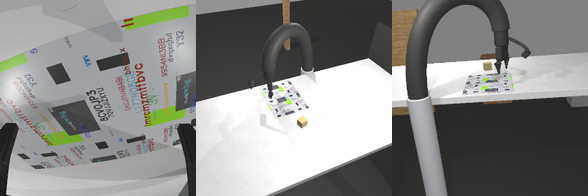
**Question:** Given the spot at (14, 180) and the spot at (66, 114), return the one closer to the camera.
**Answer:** The spot at (66, 114)

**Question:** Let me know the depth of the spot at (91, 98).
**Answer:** 16.7 cm

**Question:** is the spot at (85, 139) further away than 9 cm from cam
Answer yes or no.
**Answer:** Yes

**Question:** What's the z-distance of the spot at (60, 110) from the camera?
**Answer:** 17.8 cm

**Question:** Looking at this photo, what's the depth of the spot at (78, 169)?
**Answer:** 29.7 cm

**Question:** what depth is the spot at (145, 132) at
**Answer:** 21.6 cm

